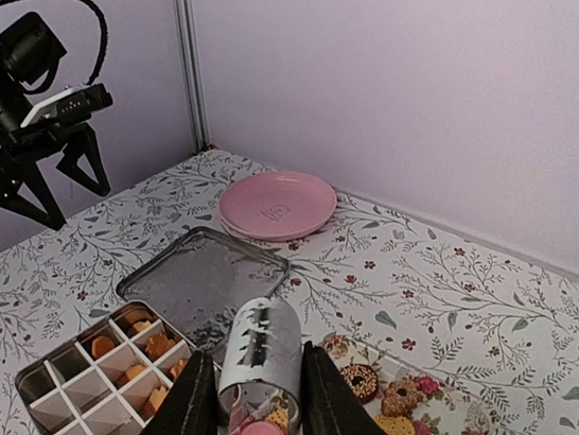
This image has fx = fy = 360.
* **the flowered tray at (449,411) lateral displacement:** right by 192 mm
* **the flowered tray at (449,411) camera range:** 269 mm
